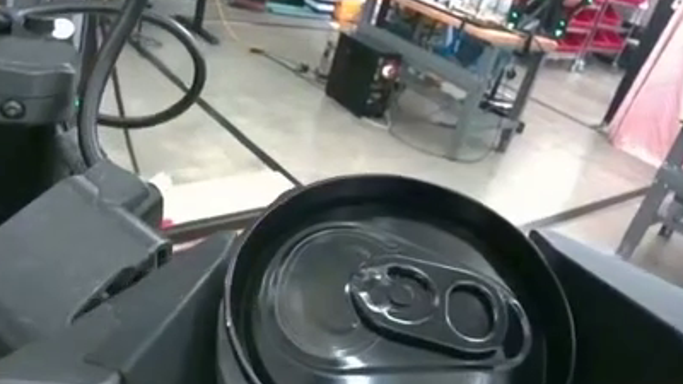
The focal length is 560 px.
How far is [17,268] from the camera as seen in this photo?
132 millimetres

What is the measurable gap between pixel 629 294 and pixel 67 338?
73mm

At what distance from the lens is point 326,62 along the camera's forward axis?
4640mm

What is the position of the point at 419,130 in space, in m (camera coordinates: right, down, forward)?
(0.550, -0.439, 3.922)

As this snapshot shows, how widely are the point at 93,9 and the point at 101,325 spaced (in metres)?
0.25

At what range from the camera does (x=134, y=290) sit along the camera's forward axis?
7.8 centimetres

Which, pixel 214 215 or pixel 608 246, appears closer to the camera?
pixel 214 215

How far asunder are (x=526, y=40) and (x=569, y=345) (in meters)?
3.56

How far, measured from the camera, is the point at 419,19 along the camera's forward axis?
3.95m

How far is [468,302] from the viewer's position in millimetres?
92

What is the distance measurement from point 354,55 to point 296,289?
391.3cm

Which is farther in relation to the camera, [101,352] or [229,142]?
[229,142]

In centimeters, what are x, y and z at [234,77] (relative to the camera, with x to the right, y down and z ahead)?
(-78.0, -83.9, 402.5)

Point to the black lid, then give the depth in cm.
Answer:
[398,308], 8.8 cm

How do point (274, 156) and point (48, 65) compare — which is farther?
point (274, 156)

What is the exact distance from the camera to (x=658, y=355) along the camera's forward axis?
0.07 meters

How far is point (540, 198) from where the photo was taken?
336.7 cm

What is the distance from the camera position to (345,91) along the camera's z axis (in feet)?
13.05
